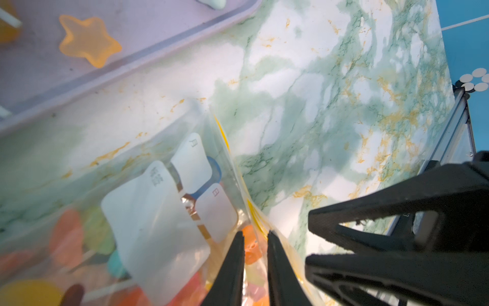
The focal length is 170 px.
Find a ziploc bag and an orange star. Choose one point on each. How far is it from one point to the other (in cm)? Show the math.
Ziploc bag: at (160, 242), depth ≈ 7.7 cm
Orange star: at (89, 42), depth ≈ 7.9 cm
Gap across the image ≈ 9.2 cm
Depth gap = 7.9 - 7.7 = 0.2 cm
Straight-line distance = sqrt(gap across the image^2 + depth gap^2) = sqrt(9.2^2 + 0.2^2) = 9.2 cm
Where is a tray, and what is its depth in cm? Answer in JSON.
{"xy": [145, 24], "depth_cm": 9.2}
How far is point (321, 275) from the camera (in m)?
0.085
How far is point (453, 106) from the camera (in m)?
0.349
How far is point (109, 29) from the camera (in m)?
0.085
